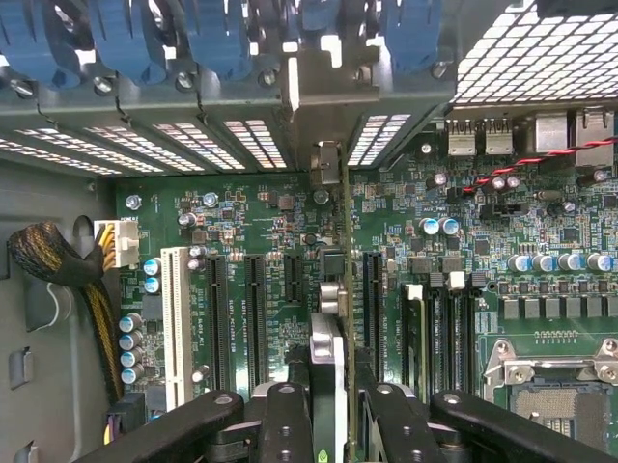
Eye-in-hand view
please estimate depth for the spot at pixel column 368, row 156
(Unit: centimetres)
16.7 cm
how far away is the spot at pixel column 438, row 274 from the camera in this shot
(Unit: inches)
7.2 in
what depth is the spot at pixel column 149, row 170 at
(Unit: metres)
0.185 m
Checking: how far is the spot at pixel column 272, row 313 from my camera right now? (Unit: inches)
8.0 in
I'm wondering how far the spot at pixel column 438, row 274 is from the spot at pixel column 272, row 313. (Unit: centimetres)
8.7 cm
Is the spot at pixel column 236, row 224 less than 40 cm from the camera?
yes
